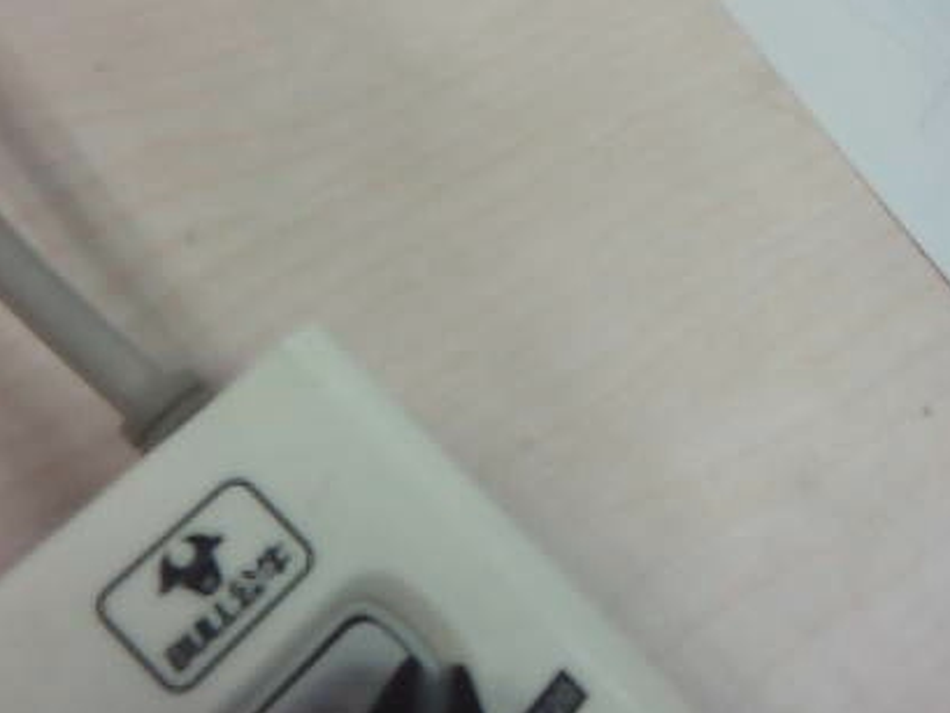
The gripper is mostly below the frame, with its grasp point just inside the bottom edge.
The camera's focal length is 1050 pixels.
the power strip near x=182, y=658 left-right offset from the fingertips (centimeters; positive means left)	+2.4
